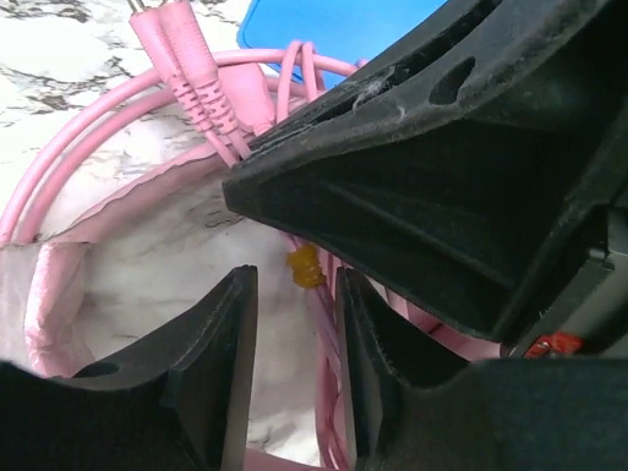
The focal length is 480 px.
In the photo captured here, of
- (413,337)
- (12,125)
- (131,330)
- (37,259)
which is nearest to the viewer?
(413,337)

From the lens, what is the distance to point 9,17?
16.3 centimetres

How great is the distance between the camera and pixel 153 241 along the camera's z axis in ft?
0.620

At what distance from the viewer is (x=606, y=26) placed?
0.202ft

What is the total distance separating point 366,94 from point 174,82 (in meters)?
0.053

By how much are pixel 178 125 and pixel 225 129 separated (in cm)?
7.4

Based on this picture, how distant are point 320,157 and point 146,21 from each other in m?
0.057

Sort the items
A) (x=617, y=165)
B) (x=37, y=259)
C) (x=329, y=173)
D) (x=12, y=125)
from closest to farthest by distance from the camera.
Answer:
(x=617, y=165) < (x=329, y=173) < (x=37, y=259) < (x=12, y=125)

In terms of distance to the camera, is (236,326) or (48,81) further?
(48,81)

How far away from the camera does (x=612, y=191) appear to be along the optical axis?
0.225 feet

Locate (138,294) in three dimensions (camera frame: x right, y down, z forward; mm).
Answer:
(-68, 23, 187)

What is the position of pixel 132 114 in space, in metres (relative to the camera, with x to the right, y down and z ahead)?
(-0.069, -0.046, 0.181)

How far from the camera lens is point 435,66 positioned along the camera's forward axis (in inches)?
3.15

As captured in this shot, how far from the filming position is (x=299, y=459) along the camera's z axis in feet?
0.729

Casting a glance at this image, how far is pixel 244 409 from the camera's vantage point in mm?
119

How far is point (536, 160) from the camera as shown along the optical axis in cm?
8.6

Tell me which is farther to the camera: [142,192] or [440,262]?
[142,192]

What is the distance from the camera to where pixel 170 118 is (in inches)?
7.47

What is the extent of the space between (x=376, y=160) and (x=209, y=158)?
0.242ft

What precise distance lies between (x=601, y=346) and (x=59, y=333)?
0.135m

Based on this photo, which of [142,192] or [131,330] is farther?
[131,330]

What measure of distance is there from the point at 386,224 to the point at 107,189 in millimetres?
117

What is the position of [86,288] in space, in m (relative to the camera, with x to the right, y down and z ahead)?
(-0.084, 0.019, 0.179)
